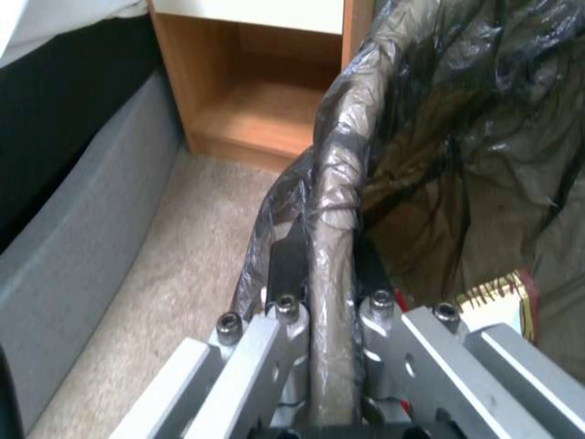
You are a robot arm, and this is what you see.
Identify the one closer to the camera: point x=22, y=142 or point x=406, y=57.
=> point x=406, y=57
How far off is point x=44, y=51 from whoever took this picture (inches)? Leave out the unit.
=> 16.6
So how far away from us is point x=369, y=81 in this picture (inches)? Leave out the unit.
=> 5.1
How far is point x=147, y=71 from where the picture was taken (inches)? Leave out the unit.
=> 23.9
I want to know how far point x=511, y=24 is from the camera. In inches, please. Leave out the unit.
=> 6.5
Is point x=257, y=125 at less than 38 inches from the camera? Yes or no?
=> yes
Point x=44, y=51 and point x=511, y=24: distance (inches)? Leave out the unit.
=> 21.7
